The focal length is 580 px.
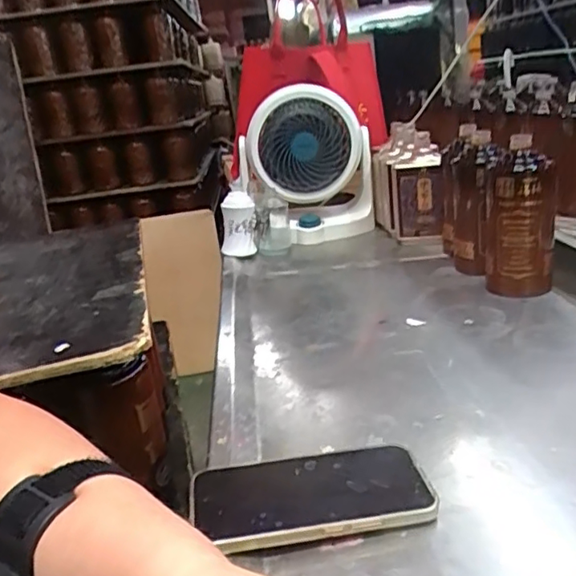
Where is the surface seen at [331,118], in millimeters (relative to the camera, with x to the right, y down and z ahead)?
(74, -285, 978)

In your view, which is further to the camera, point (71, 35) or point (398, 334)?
point (71, 35)

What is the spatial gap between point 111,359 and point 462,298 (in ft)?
1.474

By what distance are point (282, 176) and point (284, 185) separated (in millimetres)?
18

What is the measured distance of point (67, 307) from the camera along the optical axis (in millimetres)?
605

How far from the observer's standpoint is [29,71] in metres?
1.629

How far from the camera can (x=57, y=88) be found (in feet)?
5.611

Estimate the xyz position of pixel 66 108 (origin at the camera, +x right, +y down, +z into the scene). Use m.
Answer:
(-0.660, -0.534, 1.731)

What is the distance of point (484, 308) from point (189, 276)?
4.141ft

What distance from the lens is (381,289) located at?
0.803 meters

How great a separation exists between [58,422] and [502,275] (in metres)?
0.564

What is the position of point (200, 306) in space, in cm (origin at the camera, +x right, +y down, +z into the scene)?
(-27.7, 5.9, 183.3)

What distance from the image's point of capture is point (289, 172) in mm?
1015

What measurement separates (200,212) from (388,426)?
141.0cm

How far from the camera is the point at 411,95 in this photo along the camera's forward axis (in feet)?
5.057

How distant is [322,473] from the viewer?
40.6cm

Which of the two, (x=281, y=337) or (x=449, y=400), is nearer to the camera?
(x=449, y=400)

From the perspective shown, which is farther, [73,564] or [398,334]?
[398,334]

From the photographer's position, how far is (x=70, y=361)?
18.97 inches

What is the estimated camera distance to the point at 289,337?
68.6 centimetres

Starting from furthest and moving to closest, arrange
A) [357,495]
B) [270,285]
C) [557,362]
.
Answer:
1. [270,285]
2. [557,362]
3. [357,495]

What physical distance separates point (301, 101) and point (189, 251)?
0.904 metres

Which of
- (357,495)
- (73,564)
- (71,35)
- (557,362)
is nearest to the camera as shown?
(73,564)
